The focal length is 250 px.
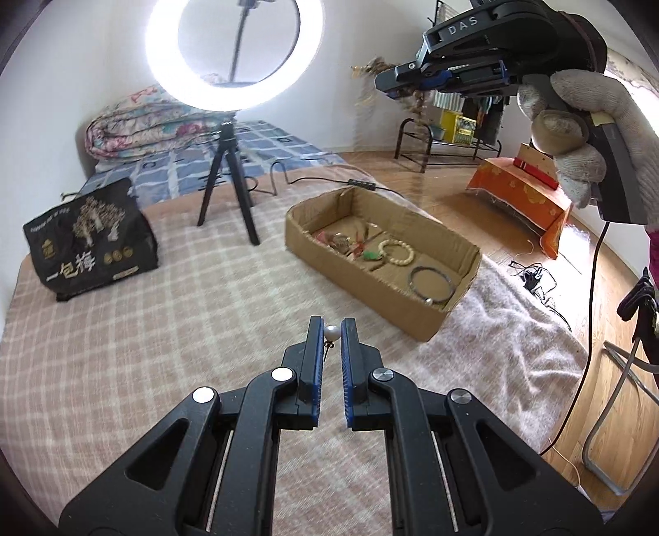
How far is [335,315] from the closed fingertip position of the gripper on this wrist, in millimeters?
174

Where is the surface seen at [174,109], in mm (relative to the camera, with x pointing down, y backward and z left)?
(-636, -780, 656)

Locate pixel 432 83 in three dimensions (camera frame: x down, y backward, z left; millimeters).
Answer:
(-134, -148, -78)

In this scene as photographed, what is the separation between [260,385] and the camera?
69mm

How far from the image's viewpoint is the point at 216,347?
0.817 feet

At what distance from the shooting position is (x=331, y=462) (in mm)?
170

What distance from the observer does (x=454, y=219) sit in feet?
4.076

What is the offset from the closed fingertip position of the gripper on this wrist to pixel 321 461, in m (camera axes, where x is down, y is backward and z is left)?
(0.142, -0.041, 0.007)

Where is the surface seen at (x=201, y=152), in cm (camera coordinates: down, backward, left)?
(-42.0, -83.7, 50.1)

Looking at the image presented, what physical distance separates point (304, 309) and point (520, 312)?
34.4 cm

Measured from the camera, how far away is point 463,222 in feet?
4.025

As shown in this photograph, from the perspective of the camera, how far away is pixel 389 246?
41.2 centimetres

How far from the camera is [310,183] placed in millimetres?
595

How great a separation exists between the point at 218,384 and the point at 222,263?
0.188 metres

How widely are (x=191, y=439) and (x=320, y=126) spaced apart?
1.979 m

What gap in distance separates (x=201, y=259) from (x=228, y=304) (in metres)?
0.107

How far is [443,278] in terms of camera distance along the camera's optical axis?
14.17 inches

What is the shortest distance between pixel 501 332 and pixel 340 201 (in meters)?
0.340

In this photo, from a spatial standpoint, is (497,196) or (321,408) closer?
(321,408)

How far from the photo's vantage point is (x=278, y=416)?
0.207 ft

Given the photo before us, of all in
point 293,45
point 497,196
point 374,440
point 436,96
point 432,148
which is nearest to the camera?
point 374,440

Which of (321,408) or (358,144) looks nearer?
(321,408)

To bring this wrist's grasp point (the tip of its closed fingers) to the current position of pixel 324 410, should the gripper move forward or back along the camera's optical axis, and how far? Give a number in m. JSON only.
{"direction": "forward", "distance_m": 0.081}

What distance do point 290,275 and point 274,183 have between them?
0.321 m

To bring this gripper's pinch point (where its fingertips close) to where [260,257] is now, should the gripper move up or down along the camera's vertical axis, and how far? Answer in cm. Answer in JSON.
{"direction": "up", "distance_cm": 3.9}

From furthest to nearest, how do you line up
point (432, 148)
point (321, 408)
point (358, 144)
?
point (432, 148) → point (358, 144) → point (321, 408)

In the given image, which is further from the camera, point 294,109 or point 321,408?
point 294,109
